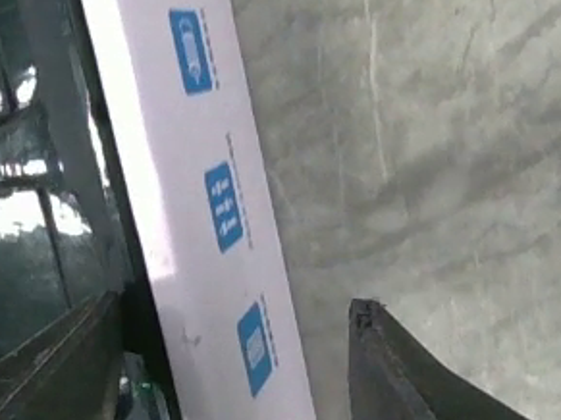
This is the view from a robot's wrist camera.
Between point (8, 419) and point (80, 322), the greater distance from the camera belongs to point (80, 322).
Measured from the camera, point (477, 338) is 7 inches away.
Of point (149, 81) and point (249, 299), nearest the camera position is point (149, 81).
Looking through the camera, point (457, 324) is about 7 inches away.
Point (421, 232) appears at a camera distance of 7 inches.
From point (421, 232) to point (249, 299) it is 2 inches.
